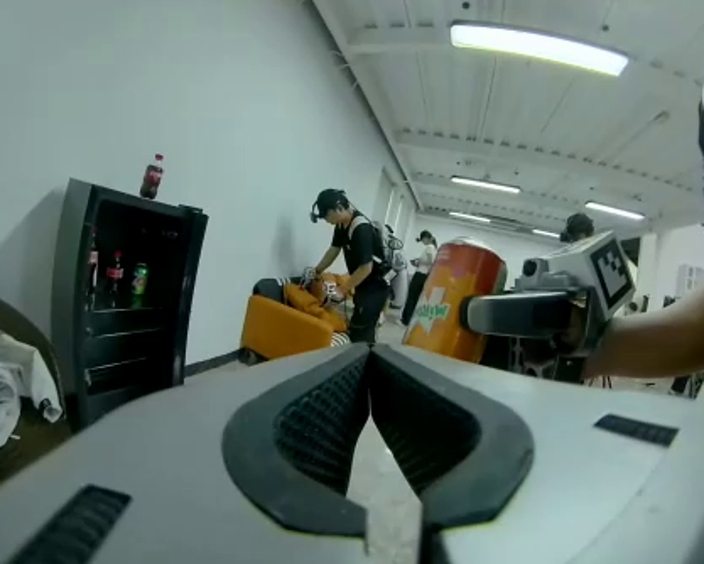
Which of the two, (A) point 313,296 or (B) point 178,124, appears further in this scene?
(A) point 313,296

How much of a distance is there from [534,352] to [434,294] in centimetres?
10.8

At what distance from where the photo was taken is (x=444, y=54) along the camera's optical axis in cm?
149.8

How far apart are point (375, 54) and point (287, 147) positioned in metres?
1.269

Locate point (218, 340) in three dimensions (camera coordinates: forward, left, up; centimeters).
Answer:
(165.9, 89.7, -42.1)

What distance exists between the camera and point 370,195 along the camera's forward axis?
10.682 ft

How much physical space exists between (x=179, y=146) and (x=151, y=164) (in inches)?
16.71

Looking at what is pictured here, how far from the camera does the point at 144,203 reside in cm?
62.7

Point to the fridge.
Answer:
[125,294]

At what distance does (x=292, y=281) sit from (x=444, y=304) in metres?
2.165

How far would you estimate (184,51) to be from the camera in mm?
754

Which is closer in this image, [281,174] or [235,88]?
[235,88]

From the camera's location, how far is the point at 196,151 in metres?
1.077

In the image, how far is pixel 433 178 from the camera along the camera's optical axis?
3929 millimetres

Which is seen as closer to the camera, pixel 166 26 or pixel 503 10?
pixel 166 26

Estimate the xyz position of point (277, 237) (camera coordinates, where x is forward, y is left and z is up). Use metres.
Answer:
(1.896, 0.573, 0.330)

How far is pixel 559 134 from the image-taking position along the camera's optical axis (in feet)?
6.491

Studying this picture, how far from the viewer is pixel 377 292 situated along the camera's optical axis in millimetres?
2017
